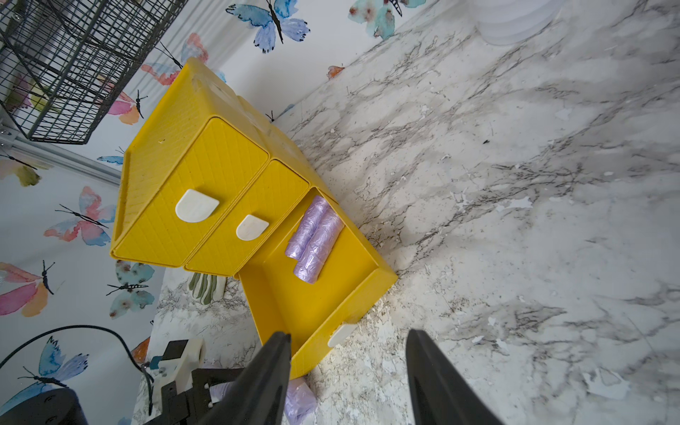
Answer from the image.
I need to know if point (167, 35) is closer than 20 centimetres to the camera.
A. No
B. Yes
A
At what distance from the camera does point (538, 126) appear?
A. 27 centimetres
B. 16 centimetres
A
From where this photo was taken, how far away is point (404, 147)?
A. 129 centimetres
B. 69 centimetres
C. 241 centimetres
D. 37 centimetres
D
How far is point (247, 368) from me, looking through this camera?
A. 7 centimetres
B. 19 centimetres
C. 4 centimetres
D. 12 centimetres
A
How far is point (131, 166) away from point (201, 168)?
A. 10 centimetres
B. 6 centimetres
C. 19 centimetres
C
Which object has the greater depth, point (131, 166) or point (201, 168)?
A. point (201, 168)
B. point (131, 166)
B
